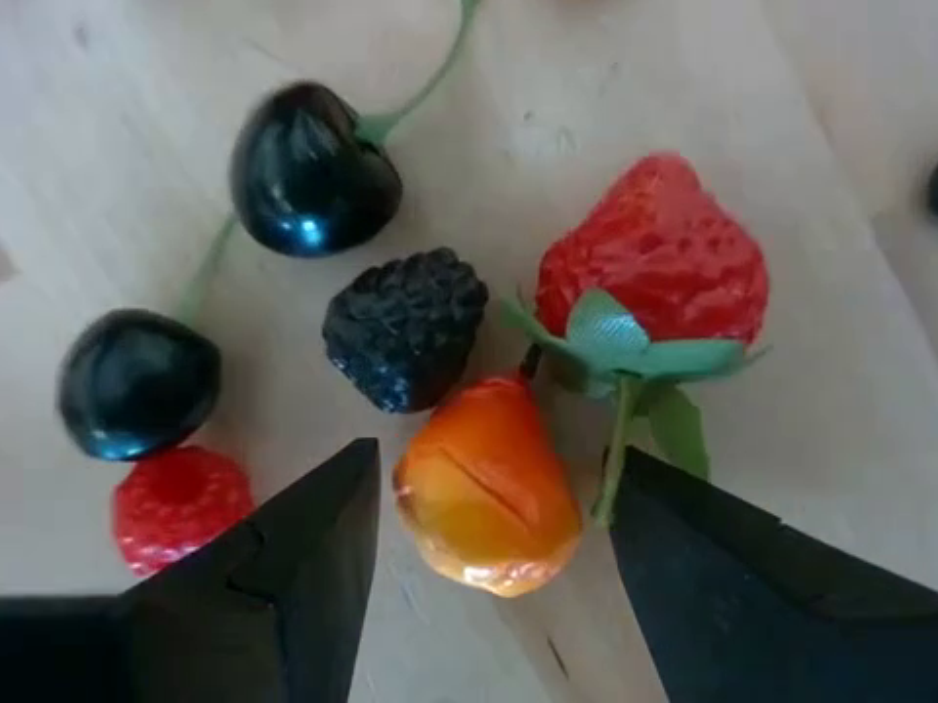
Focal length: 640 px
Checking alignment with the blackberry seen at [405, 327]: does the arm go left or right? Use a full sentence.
To reach the blackberry seen at [405, 327], the hand has to go left.
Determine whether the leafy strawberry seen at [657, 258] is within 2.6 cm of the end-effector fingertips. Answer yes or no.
no
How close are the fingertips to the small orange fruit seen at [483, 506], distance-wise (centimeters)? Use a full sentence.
The small orange fruit seen at [483, 506] lies roughly 2.2 cm from the fingertips.
